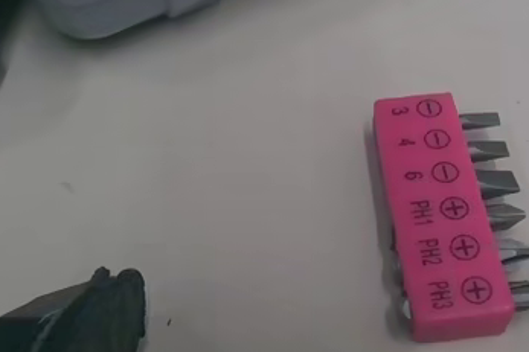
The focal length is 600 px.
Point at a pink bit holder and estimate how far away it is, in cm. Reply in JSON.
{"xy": [436, 221], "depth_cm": 10.0}
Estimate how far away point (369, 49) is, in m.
0.133
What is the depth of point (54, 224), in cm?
11.3
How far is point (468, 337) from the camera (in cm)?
9.8
